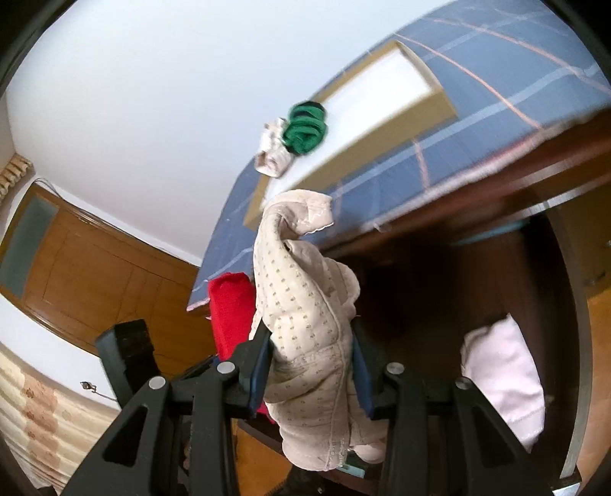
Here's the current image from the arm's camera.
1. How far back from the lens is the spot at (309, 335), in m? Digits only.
0.082
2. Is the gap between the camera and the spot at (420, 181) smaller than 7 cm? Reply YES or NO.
NO
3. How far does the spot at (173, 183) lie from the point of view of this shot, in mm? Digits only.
783
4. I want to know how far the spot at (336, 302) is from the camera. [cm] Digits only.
9.3
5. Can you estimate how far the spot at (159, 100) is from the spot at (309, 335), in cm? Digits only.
76.4
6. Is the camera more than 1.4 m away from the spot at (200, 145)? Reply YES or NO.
NO
